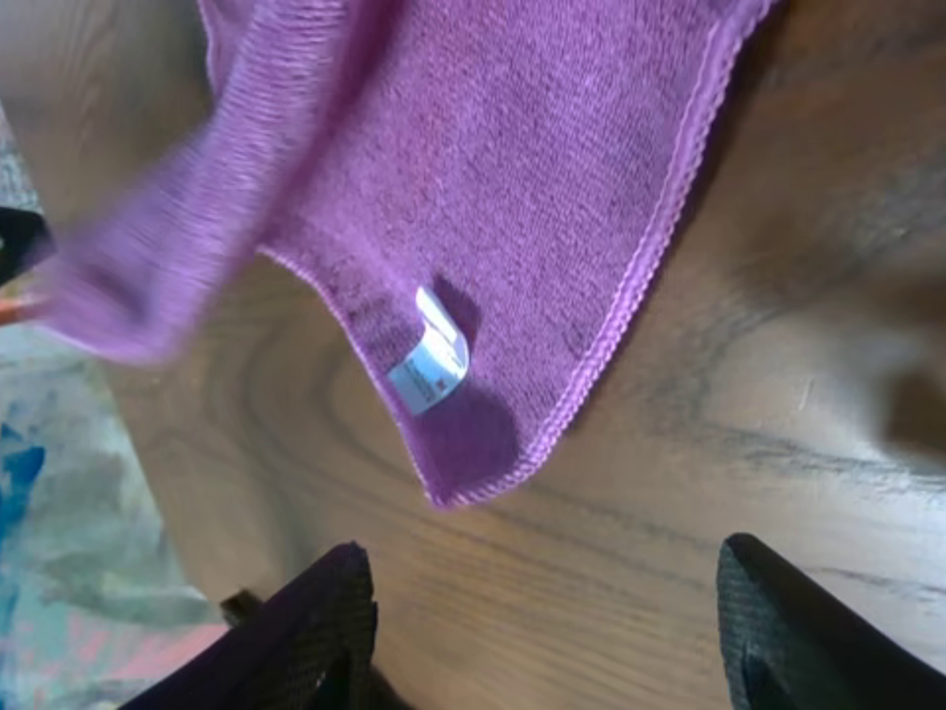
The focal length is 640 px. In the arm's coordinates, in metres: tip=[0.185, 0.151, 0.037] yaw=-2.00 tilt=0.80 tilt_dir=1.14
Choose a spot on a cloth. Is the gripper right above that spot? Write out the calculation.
Cloth: at (448, 146)
Spot straight below the gripper: (720, 452)
Offset right in the picture ≈ -0.079 m
Offset up in the picture ≈ 0.052 m
Picture right, in the arm's axes = (cos(yaw), sin(yaw)) = (cos(-2.00), sin(-2.00)) = (-0.416, -0.909)
Picture up, in the arm's axes = (-sin(yaw), cos(yaw)) = (0.909, -0.416)
Move = offset right * picture right + offset up * picture up = -0.079 * (-0.416, -0.909) + 0.052 * (0.909, -0.416) = (0.080, 0.050) m
Target = tip + move = (0.185, 0.151) + (0.080, 0.050) = (0.265, 0.201) m
Length of the move = sqrt(0.080^2 + 0.050^2) = 0.094 m
Lined up (within 0.02 m)? 0.094 >= 0.02, so no
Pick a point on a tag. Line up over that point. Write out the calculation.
Tag: at (430, 371)
Spot straight below the gripper: (720, 452)
Offset right in the picture ≈ -0.088 m
Offset up in the picture ≈ -0.010 m (as if seen from straight overhead; perspective puts the point's pixel above the landing spot)
Picture right, in the arm's axes = (cos(yaw), sin(yaw)) = (cos(-2.00), sin(-2.00)) = (-0.416, -0.909)
Picture up, in the arm's axes = (-sin(yaw), cos(yaw)) = (0.909, -0.416)
Move = offset right * picture right + offset up * picture up = -0.088 * (-0.416, -0.909) + (-0.010) * (0.909, -0.416) = (0.028, 0.084) m
Target = tip + move = (0.185, 0.151) + (0.028, 0.084) = (0.213, 0.235) m
Length of the move = sqrt(0.028^2 + 0.084^2) = 0.089 m
Lined up already (within 0.02 m)? 0.089 >= 0.02, so no
